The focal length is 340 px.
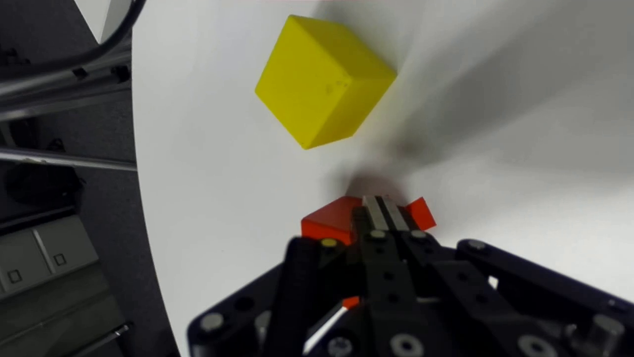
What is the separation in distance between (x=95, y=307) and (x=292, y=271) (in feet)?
11.989

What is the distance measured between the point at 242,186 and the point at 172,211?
0.486 feet

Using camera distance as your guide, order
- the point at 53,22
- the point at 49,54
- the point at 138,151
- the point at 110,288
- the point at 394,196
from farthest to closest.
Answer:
the point at 110,288, the point at 49,54, the point at 53,22, the point at 138,151, the point at 394,196

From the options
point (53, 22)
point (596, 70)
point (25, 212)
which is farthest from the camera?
point (25, 212)

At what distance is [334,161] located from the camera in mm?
239

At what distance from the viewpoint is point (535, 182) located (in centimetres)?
16.7

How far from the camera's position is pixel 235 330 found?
3.33 inches

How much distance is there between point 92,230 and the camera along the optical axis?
9.649 ft

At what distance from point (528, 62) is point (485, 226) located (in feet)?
0.279

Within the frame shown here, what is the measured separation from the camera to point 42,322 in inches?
106.49

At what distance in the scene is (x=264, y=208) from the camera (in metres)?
0.299

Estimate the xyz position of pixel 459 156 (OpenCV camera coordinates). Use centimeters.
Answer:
(7.7, -1.2, 18.6)

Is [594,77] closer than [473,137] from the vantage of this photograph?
Yes

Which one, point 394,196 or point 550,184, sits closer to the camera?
point 550,184

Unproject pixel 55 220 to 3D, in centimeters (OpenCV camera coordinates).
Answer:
(-221.0, 35.1, 284.1)

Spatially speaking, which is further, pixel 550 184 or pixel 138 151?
pixel 138 151

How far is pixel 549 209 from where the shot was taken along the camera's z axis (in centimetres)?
16.7

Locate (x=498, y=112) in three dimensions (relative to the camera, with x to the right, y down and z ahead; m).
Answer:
(0.090, -0.033, 0.169)

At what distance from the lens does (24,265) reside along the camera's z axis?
2629mm

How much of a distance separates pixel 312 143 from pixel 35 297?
3.525m

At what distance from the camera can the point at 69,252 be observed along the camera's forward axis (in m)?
2.859

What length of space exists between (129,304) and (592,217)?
3.344m

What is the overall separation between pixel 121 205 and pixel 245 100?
2521mm
